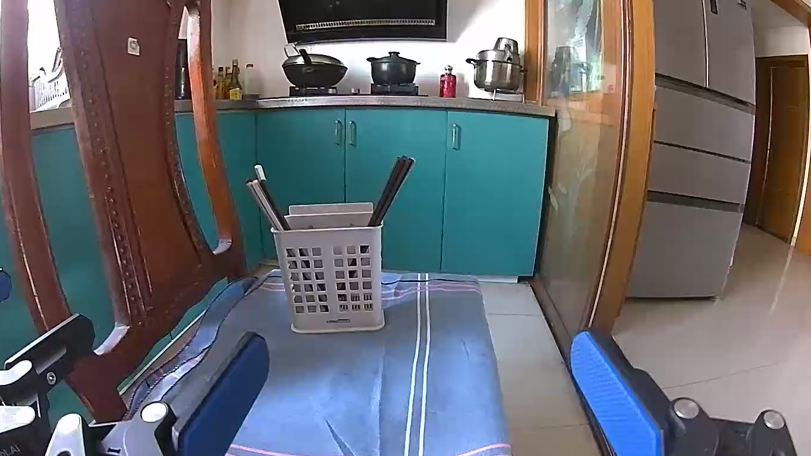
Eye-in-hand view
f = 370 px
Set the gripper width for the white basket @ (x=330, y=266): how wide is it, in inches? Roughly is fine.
about 5in
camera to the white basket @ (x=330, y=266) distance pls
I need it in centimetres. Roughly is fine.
about 46cm
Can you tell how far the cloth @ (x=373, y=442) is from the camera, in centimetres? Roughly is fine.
about 30cm
